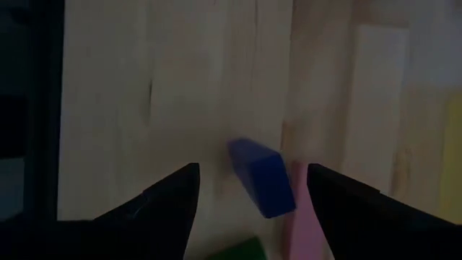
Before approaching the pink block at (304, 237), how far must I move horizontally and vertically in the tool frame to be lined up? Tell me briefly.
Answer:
You'd move 0.043 m to the right and 0.082 m down.
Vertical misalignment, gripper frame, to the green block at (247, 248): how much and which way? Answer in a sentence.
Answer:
To line the gripper up with the green block at (247, 248) in its own frame, it must move 0.082 m down.
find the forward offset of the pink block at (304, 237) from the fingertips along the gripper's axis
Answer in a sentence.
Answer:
The gripper's remaining advance to be level with the pink block at (304, 237) is 0.042 m.
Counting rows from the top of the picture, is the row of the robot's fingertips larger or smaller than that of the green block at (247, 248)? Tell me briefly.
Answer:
The row number is smaller for the robot's fingertips.
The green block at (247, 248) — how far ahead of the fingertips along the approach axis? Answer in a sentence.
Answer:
The approach-axis offset between the TCP and the green block at (247, 248) is 0.032 m.
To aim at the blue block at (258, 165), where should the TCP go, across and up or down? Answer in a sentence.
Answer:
For a straight-on approach to the blue block at (258, 165), shift the end effector 0.001 m to the right and 0.005 m up.
